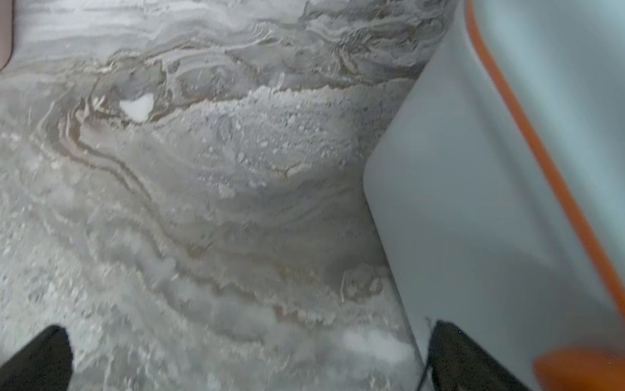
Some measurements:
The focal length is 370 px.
Distance of point (241, 346) from the lens, in centimeters? Answer in JSON.
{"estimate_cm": 18.5}
Estimate depth: point (95, 206). Answer in centimeters. Answer in JSON.
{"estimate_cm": 19.1}
For this image, determine the depth of point (480, 118). Answer in centimeters. Answer in JSON.
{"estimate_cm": 10.3}
How far from point (608, 278) is point (241, 346), in centimeters? Answer in JSON.
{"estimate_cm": 14.6}
does the camera sit more than 7 cm from point (6, 295)
Answer in JSON.
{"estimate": true}
Give the depth of point (137, 252) relative to the camera. Answer in centimeters. Answer in JSON.
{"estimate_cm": 18.9}
What's the straight distance from point (137, 252) over to point (95, 206), in centimeters? Answer in JSON.
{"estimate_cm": 3.6}
Compared with point (405, 227), is point (608, 278) farther from the camera? Answer in JSON.
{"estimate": false}
